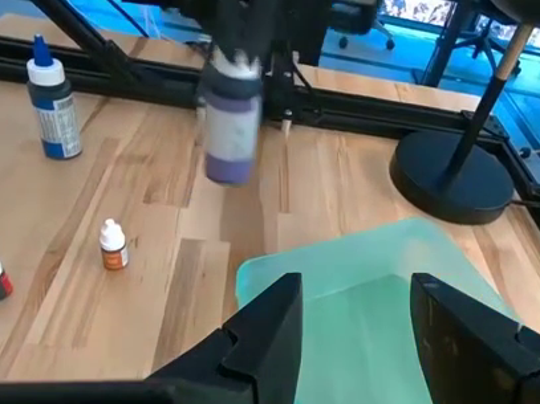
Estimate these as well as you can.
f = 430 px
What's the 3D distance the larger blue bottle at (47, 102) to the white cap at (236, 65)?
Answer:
26.5 cm
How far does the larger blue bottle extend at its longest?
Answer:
11.5 cm
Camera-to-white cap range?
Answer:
22.1 cm
